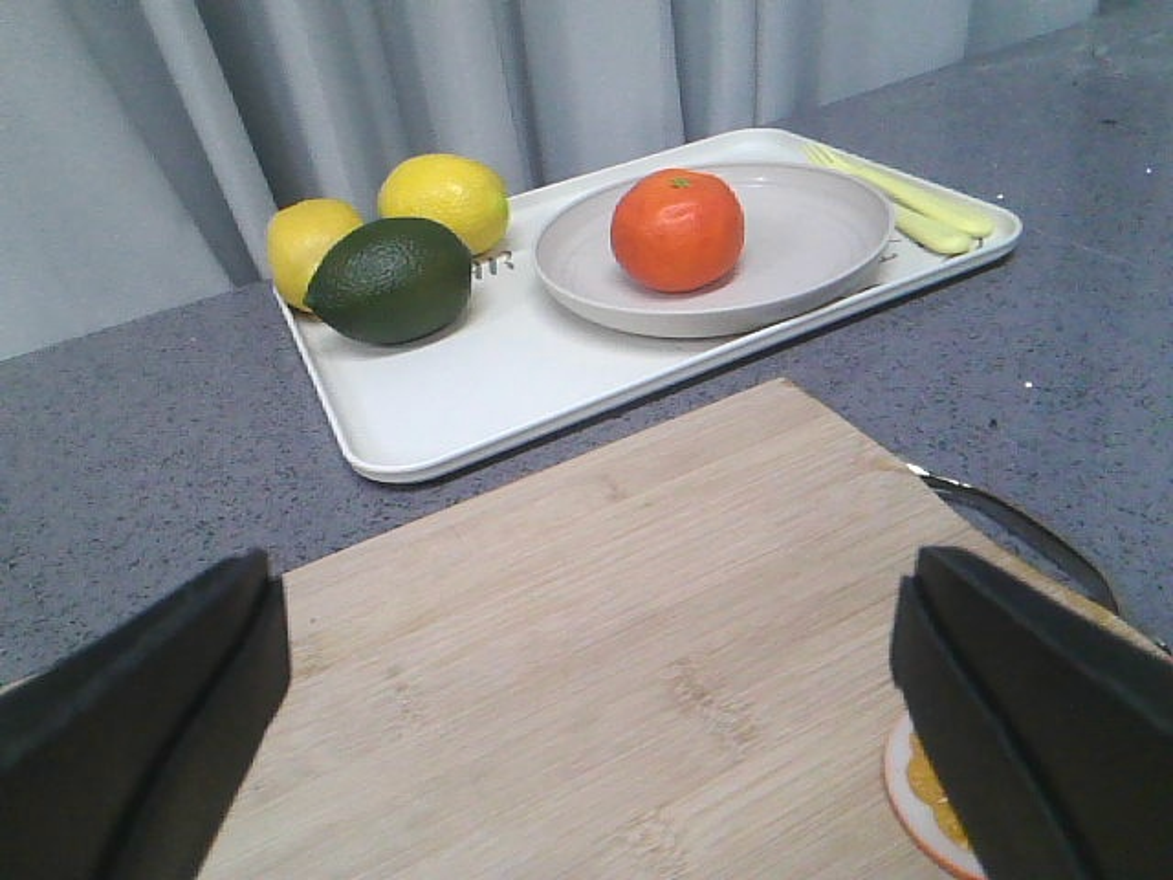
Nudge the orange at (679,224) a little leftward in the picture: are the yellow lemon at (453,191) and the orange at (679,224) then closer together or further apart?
closer together
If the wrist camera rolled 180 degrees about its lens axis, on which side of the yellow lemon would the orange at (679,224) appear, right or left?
left
